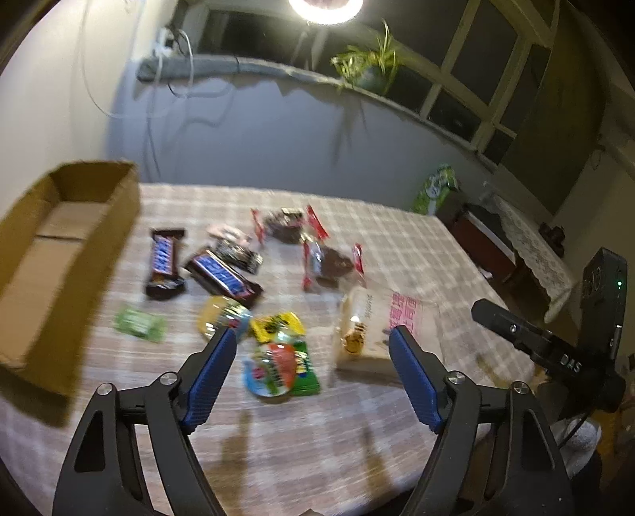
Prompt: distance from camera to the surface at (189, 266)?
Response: Depth: 8.4 in.

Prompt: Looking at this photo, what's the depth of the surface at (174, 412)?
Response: Estimated at 2.2 in.

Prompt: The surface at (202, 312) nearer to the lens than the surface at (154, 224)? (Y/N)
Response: Y

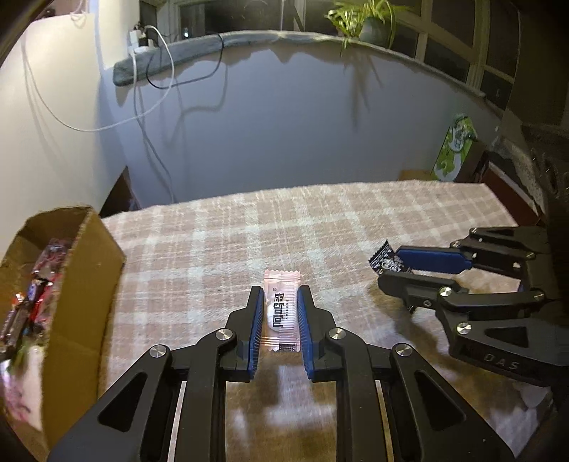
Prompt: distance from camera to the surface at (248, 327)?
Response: Depth: 3.3 in.

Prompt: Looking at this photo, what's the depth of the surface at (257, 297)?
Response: Estimated at 4.2 in.

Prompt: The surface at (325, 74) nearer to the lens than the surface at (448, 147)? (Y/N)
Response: Y

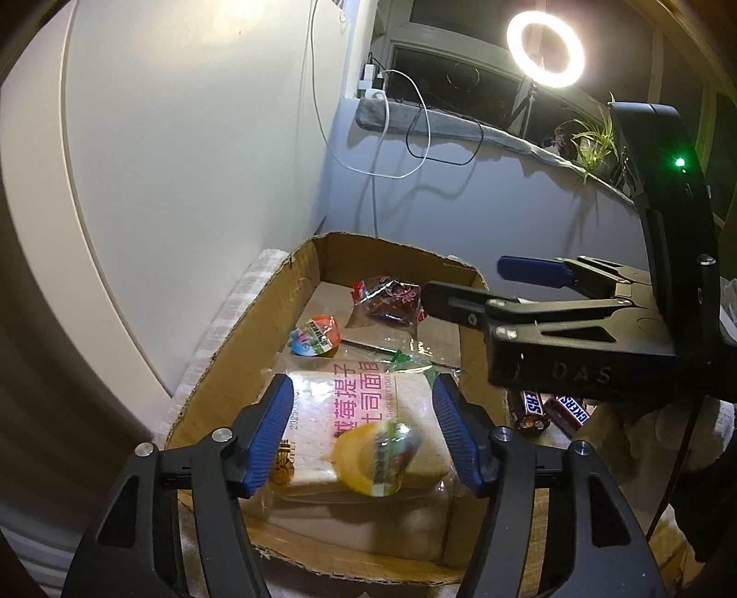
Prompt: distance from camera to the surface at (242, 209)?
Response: Depth: 10.8 in.

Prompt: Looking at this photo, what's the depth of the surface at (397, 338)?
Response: Estimated at 10.1 in.

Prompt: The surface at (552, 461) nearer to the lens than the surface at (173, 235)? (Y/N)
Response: Y

